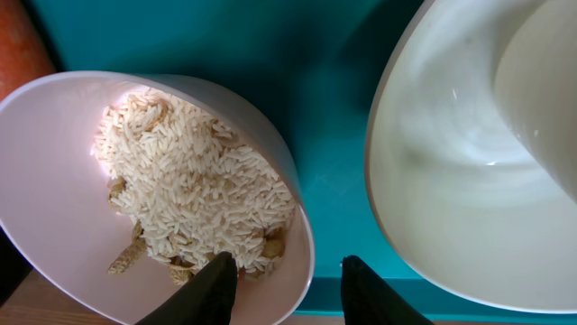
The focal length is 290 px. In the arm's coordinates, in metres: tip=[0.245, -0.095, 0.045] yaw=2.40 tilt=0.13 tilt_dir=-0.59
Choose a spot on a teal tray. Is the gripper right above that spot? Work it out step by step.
Teal tray: pixel (334, 117)
Where the gripper would land: (299, 201)
Gap right in the image: about 0.013 m
Gap up in the image: about 0.035 m
Image right, in the arm's axes = (cos(yaw), sin(yaw)) = (cos(2.40), sin(2.40)) = (-0.737, 0.675)
Image up, in the arm's axes = (-sin(yaw), cos(yaw)) = (-0.675, -0.737)
Move = gap right * image right + gap up * image up = 0.013 * (-0.737, 0.675) + 0.035 * (-0.675, -0.737) = (-0.033, -0.017) m
Target = tip + move = (0.245, -0.095) + (-0.033, -0.017) = (0.212, -0.112) m
Length of the move = sqrt((-0.033)^2 + (-0.017)^2) = 0.037 m
Lined up (within 0.02 m)? 0.037 >= 0.02, so no
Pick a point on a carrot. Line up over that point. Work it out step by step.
Carrot: pixel (22, 45)
Where the gripper would land: (299, 201)
Gap right in the image: about -0.105 m
Gap up in the image: about 0.063 m
Image right, in the arm's axes = (cos(yaw), sin(yaw)) = (cos(2.40), sin(2.40)) = (-0.737, 0.675)
Image up, in the arm's axes = (-sin(yaw), cos(yaw)) = (-0.675, -0.737)
Move = gap right * image right + gap up * image up = -0.105 * (-0.737, 0.675) + 0.063 * (-0.675, -0.737) = (0.035, -0.117) m
Target = tip + move = (0.245, -0.095) + (0.035, -0.117) = (0.280, -0.212) m
Length of the move = sqrt(0.035^2 + (-0.117)^2) = 0.122 m
Already lined up (within 0.02 m)? 0.122 >= 0.02, so no
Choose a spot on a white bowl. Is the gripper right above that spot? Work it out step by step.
White bowl: pixel (469, 162)
Where the gripper would land: (299, 201)
Gap right in the image: about 0.069 m
Gap up in the image: about 0.020 m
Image right, in the arm's axes = (cos(yaw), sin(yaw)) = (cos(2.40), sin(2.40)) = (-0.737, 0.675)
Image up, in the arm's axes = (-sin(yaw), cos(yaw)) = (-0.675, -0.737)
Move = gap right * image right + gap up * image up = 0.069 * (-0.737, 0.675) + 0.020 * (-0.675, -0.737) = (-0.064, 0.032) m
Target = tip + move = (0.245, -0.095) + (-0.064, 0.032) = (0.181, -0.063) m
Length of the move = sqrt((-0.064)^2 + 0.032^2) = 0.072 m
Lined up (within 0.02 m)? 0.072 >= 0.02, so no
